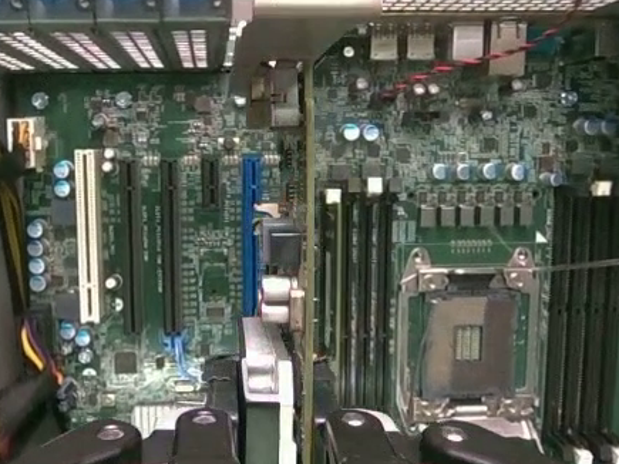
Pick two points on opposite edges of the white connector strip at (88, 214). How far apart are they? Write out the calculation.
Real size ≈ 8.4 cm
Edge pixels: (87, 149), (91, 322)
Size in the image = √((91 - 87)² + (322 - 149)²) = 173 px
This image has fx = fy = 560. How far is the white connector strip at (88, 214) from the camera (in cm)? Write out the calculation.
Distance = focal length · real size / size in the image = 560 · 8.4 / 173 = 27.2 cm
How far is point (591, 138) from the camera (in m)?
0.290
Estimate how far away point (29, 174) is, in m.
0.282
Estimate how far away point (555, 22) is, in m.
0.261
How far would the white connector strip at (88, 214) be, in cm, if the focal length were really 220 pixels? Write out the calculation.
Distance = focal length · real size / size in the image = 220 · 8.4 / 173 = 10.7 cm
